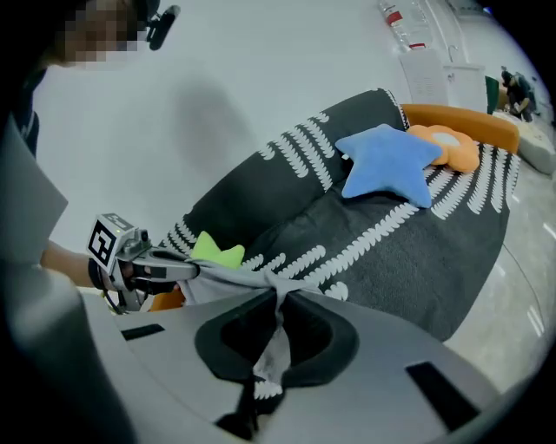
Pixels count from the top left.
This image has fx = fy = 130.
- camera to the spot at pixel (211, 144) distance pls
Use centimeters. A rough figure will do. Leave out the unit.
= 45
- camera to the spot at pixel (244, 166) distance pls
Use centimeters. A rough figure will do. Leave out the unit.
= 47
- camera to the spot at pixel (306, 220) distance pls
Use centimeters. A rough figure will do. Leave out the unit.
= 47
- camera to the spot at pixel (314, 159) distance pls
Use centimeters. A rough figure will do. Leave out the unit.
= 48
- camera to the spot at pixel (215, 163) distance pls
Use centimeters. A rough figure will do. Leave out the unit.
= 49
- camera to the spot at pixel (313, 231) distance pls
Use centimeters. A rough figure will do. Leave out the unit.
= 41
